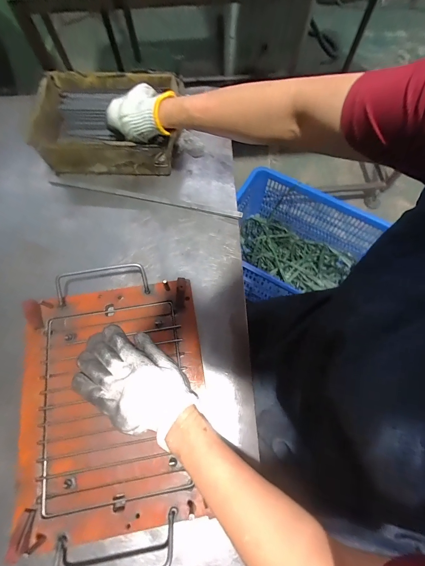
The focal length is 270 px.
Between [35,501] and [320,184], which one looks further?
[320,184]

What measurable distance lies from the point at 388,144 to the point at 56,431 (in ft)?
1.64

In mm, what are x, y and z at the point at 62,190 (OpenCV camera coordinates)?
(-273, -168, 497)

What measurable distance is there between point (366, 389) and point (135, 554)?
0.33m

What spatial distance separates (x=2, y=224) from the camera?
18.07 inches

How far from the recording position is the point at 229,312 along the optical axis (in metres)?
0.43

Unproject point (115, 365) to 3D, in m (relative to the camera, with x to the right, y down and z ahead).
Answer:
(-0.126, 0.107, 0.355)

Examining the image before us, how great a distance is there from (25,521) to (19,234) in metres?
0.40

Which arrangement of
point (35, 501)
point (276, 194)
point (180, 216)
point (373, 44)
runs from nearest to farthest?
1. point (35, 501)
2. point (180, 216)
3. point (276, 194)
4. point (373, 44)

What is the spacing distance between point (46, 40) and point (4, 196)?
1.04m

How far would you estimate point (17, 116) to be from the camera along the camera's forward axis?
547 mm

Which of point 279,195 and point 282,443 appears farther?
point 279,195

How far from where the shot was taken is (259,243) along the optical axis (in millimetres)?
1184

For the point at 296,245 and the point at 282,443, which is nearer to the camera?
the point at 282,443

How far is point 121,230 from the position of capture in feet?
1.55

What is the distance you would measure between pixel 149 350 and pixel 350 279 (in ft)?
0.88

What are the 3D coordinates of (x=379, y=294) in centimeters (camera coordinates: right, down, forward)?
(16.1, 1.1, 26.3)

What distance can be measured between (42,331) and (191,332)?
217 millimetres

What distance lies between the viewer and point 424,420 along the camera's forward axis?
20.2 centimetres

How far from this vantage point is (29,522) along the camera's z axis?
31.7 cm

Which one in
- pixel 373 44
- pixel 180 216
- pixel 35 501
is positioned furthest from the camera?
pixel 373 44

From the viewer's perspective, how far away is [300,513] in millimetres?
261

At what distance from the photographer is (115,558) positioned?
12.69 inches
